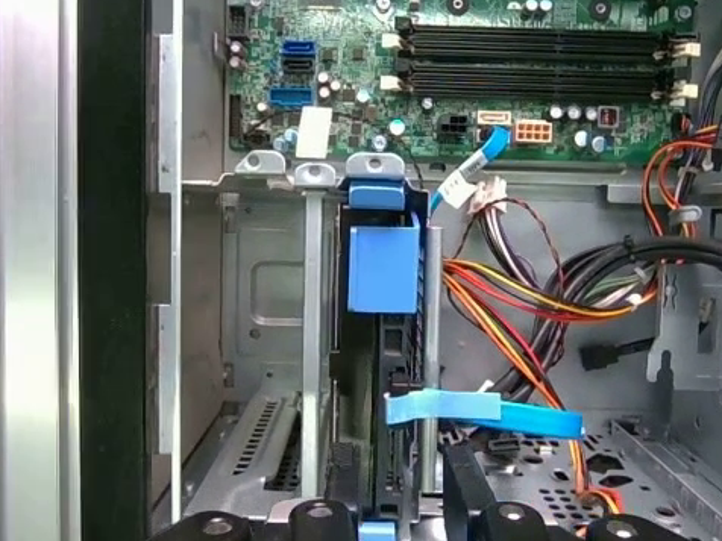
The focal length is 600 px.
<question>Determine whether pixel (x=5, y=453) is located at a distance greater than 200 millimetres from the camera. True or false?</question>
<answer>True</answer>
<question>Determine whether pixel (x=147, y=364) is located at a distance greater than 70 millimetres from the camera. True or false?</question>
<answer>True</answer>
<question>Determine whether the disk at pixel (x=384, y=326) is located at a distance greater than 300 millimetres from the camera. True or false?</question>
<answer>False</answer>
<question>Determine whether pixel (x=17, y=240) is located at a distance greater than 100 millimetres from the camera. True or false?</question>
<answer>True</answer>
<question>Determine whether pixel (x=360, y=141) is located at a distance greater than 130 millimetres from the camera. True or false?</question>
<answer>True</answer>
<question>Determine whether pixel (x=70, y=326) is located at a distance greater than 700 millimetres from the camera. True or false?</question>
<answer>False</answer>
